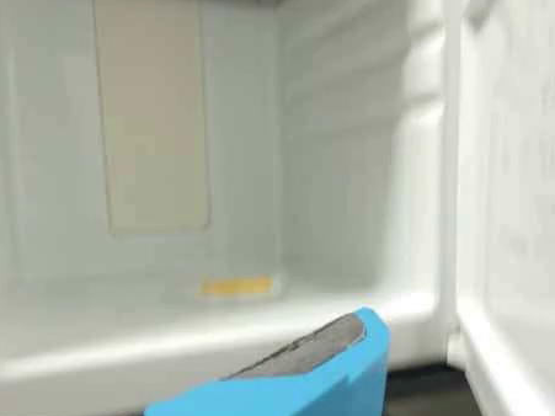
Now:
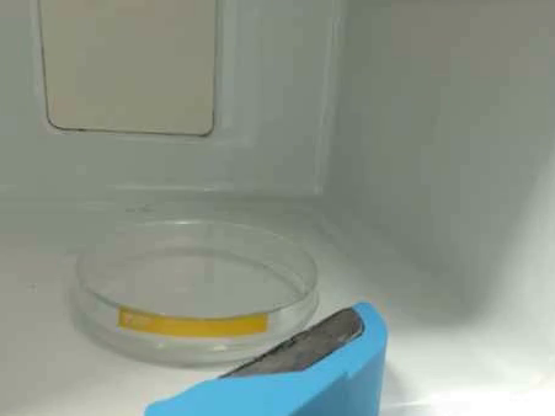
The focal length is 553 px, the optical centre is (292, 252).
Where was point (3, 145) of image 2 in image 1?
[81, 247]
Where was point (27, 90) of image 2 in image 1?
[96, 212]
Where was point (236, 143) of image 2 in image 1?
[225, 229]
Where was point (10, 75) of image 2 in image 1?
[86, 204]
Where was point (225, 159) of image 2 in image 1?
[219, 240]
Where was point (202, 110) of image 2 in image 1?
[202, 211]
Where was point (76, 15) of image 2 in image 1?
[124, 165]
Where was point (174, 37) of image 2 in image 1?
[181, 171]
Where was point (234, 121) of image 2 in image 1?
[222, 216]
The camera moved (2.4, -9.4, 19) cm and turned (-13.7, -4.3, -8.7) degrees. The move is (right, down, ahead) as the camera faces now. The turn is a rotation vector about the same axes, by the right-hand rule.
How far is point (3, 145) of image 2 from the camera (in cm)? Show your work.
Same point in image 1: (81, 247)
Lens distortion: small
Without the rotation = (81, 247) rotated by (13.7, 4.3, 8.7) degrees = (134, 85)
Shift in x = 134 - 3 = 131 px
Pixels from centre = 134 - 292 = -158 px
Depth = (focal length · move right - pixels from centre · move ahead) / shift = (553 · 2.4 - (-158) · 19) / 131 = (1327.2 - (-3002)) / 131 = 4329.2 / 131 = 33.0 cm
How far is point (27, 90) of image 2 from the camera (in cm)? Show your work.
Same point in image 1: (96, 212)
Lens distortion: small
Without the rotation = (96, 212) rotated by (13.7, 4.3, 8.7) degrees = (151, 49)
Shift in x = 151 - 27 = 124 px
Pixels from centre = 151 - 292 = -141 px
Depth = (focal length · move right - pixels from centre · move ahead) / shift = (553 · 2.4 - (-141) · 19) / 124 = (1327.2 - (-2679)) / 124 = 4006.2 / 124 = 32.3 cm
